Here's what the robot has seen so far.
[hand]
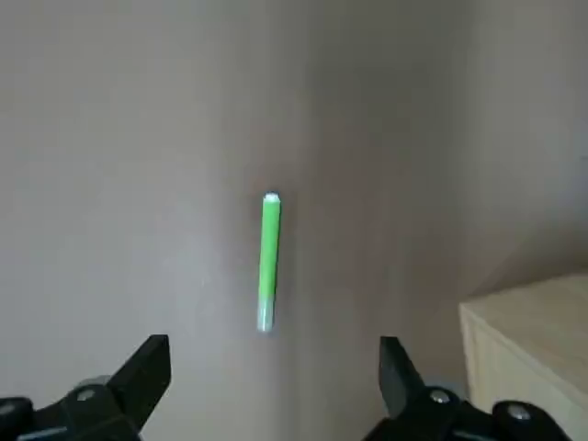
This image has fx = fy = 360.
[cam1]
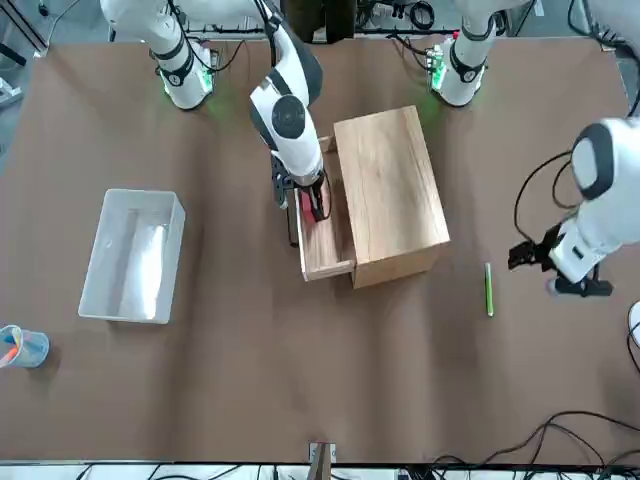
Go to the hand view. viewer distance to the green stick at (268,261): 33.9cm
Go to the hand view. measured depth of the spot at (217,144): 32.1cm
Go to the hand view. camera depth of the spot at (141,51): 30.5cm
